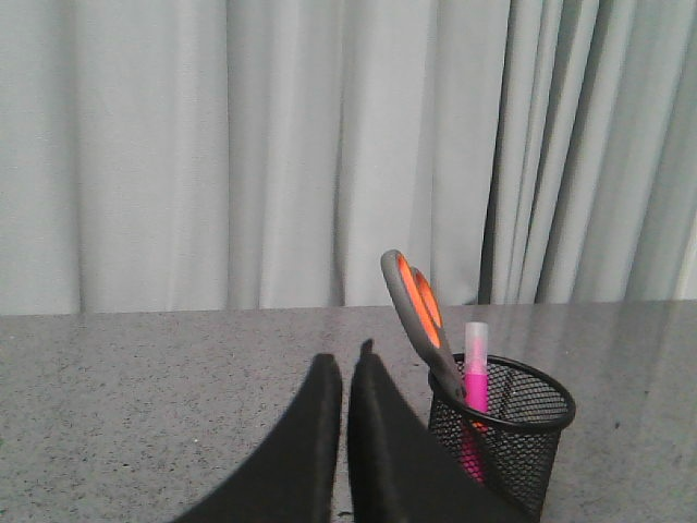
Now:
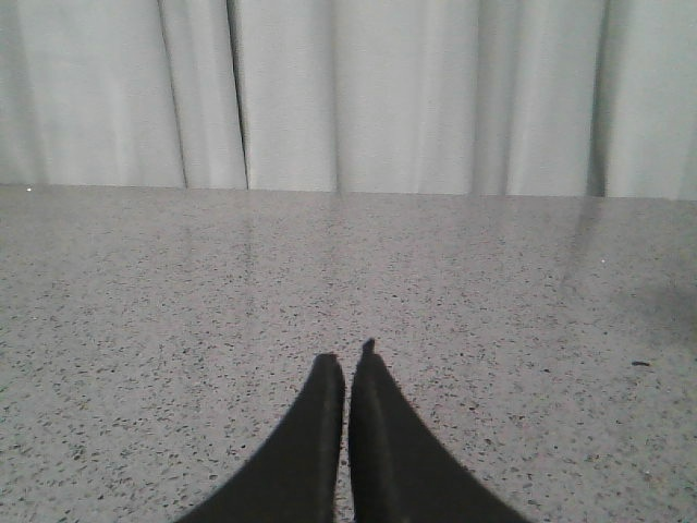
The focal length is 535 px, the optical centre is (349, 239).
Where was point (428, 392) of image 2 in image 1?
out of view
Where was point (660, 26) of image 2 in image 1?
[378, 167]
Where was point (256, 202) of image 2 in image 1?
out of view
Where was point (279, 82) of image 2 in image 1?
[5, 201]
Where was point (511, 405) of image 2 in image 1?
out of view
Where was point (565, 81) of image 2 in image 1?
[306, 207]
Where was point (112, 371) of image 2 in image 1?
out of view
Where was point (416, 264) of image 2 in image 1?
[156, 411]
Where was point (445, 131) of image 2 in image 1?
[198, 250]
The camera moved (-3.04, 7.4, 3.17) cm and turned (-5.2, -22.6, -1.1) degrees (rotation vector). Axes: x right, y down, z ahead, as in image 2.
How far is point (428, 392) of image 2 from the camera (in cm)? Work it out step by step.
In image 1: out of view, so can't triangulate
Depth ~ 27.8 cm
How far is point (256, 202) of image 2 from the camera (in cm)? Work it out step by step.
In image 1: out of view, so can't triangulate
Depth ~ 58.6 cm
